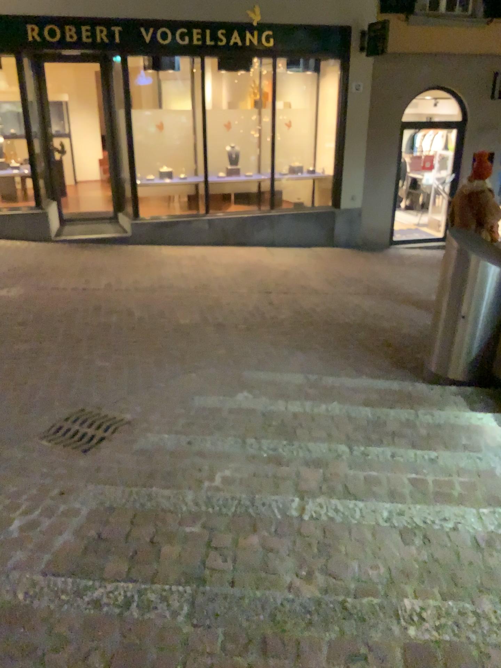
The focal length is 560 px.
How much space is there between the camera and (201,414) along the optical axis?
348 cm

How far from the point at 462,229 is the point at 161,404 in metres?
2.40

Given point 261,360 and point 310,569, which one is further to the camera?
point 261,360

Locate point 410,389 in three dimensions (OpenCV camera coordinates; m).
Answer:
(1.17, 0.45, 4.09)

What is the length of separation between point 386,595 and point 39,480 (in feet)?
5.44

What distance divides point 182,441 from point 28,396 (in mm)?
1153

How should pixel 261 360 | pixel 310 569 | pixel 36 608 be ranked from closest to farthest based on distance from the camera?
pixel 36 608, pixel 310 569, pixel 261 360

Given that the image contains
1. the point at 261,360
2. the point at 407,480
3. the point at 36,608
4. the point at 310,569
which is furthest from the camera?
the point at 261,360

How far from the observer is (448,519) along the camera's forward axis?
2.30m

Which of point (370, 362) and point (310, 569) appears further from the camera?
point (370, 362)

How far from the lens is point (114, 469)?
2771mm

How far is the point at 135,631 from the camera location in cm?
172

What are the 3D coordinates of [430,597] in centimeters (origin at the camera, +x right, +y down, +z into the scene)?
(60, 89, 185)

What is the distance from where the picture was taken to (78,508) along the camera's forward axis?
7.93 ft

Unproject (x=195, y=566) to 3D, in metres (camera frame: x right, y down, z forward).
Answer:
(-0.20, 0.87, 2.04)

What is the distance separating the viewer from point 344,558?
2068 mm

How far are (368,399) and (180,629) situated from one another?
7.80ft

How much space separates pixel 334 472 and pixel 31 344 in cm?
280

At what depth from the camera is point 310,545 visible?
2.15 metres

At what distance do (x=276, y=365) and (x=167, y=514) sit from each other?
223cm

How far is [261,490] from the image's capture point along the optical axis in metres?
2.57

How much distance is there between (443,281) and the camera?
13.8ft
